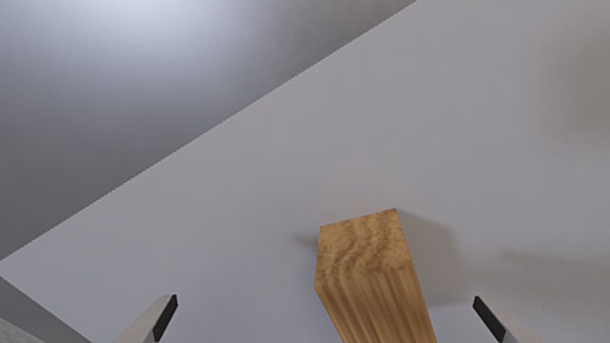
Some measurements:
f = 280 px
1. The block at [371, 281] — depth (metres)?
Roughly 0.098 metres.
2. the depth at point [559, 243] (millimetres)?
It's about 124 millimetres away.
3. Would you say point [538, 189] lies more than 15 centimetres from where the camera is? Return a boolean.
false
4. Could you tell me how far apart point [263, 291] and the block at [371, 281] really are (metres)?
Around 0.085 metres.
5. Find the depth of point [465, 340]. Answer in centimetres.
16.2 centimetres from the camera.
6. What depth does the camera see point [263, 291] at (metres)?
Looks like 0.161 metres.
